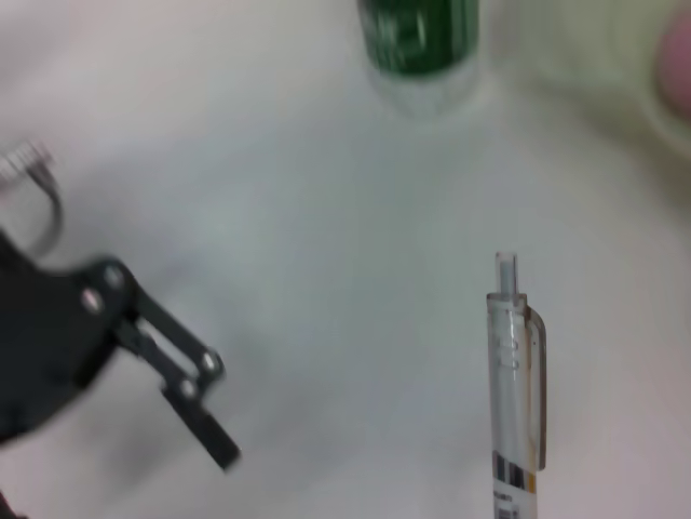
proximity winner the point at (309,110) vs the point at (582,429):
point at (582,429)
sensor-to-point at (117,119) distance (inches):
15.4
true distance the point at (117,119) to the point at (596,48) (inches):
10.8
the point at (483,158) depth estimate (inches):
13.3
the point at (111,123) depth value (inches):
15.4
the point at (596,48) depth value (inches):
13.9
